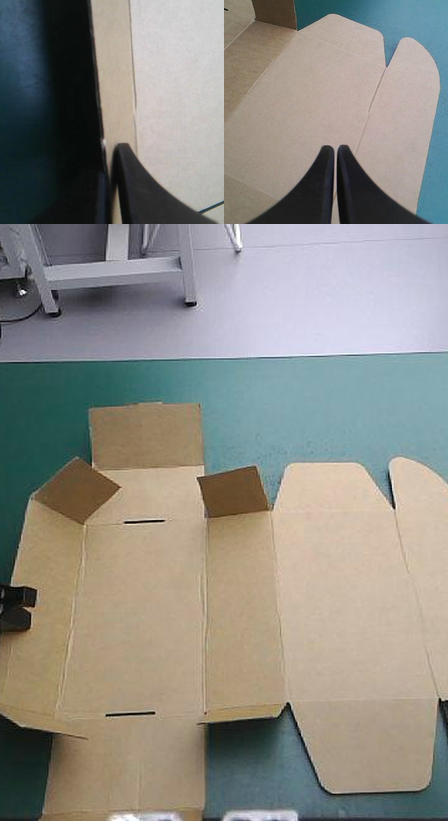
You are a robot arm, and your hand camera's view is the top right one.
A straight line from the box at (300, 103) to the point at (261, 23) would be 0.199 m long.
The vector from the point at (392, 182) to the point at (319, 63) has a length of 0.227 m.
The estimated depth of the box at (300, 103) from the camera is 0.360 m.
